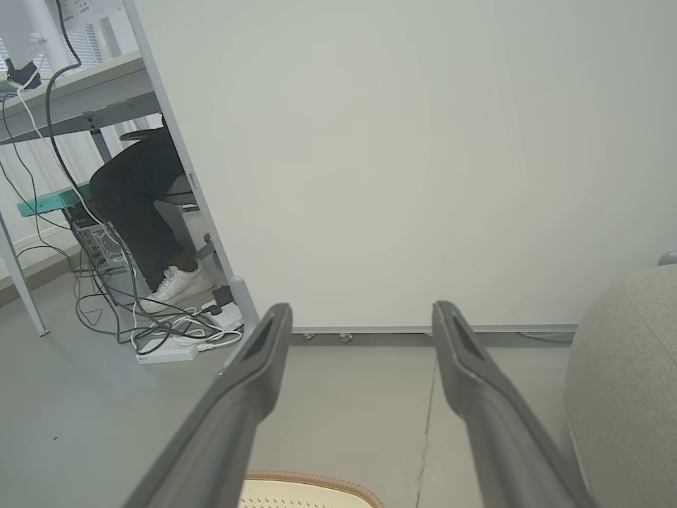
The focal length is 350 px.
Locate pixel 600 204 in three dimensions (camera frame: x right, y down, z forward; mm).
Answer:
(481, -92, 611)

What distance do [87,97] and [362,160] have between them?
78.2cm

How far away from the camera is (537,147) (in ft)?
1.99

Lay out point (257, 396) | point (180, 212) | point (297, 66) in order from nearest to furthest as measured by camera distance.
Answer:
point (257, 396), point (297, 66), point (180, 212)

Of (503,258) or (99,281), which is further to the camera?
(99,281)

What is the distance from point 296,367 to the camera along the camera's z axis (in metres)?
0.90

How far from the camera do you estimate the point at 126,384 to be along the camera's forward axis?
1.00m

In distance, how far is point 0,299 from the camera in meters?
1.90

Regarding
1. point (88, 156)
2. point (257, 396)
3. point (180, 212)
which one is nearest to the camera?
point (257, 396)

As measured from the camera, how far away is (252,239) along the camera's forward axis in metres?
0.85

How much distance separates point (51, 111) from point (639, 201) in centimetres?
142.7

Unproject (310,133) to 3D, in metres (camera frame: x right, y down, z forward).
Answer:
(-0.054, -0.235, 0.706)

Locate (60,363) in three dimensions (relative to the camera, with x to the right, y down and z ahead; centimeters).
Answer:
(-96.1, 37.7, 119.7)

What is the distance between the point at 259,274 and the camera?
0.90 metres

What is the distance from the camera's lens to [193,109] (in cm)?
75.4

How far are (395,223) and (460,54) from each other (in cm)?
31.5

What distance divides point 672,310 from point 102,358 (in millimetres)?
1446

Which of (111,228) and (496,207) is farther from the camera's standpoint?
(111,228)

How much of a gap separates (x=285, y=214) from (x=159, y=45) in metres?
0.40

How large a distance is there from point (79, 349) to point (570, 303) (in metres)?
1.56

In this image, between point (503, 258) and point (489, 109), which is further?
point (503, 258)

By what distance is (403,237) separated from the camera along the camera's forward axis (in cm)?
74.2

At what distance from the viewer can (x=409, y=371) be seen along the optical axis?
79.9 cm
